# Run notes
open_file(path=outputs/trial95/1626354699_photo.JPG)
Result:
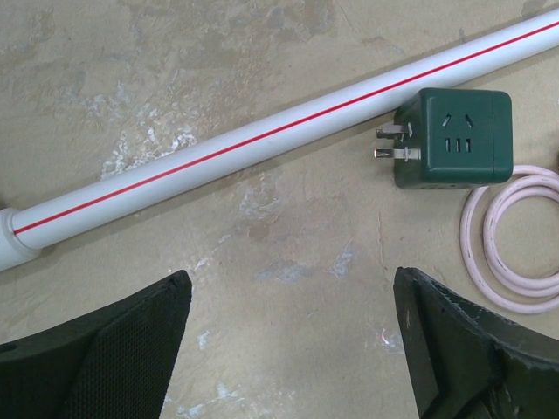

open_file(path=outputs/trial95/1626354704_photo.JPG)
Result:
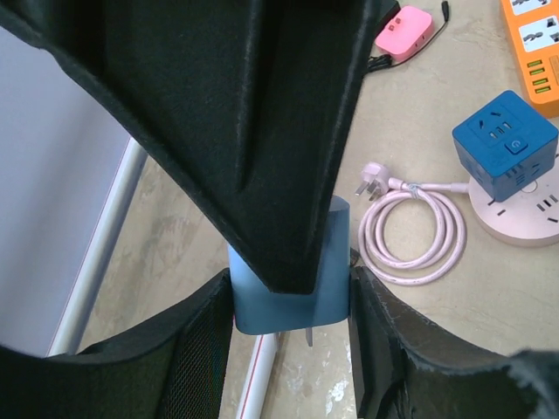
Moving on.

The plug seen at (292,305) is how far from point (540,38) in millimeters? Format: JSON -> {"answer_mm": 393}
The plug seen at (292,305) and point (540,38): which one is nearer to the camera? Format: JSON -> {"answer": "plug seen at (292,305)"}
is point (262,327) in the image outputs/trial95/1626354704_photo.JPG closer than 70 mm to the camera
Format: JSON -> {"answer": false}
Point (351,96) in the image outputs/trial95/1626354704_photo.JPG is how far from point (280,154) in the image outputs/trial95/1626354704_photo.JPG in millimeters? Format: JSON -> {"answer_mm": 22}
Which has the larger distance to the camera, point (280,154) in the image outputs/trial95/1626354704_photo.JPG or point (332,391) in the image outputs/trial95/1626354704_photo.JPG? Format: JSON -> {"answer": "point (332,391) in the image outputs/trial95/1626354704_photo.JPG"}
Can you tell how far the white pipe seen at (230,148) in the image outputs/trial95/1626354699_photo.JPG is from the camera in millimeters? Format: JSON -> {"answer_mm": 235}
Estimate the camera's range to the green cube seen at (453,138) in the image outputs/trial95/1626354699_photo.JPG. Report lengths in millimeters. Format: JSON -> {"answer_mm": 207}
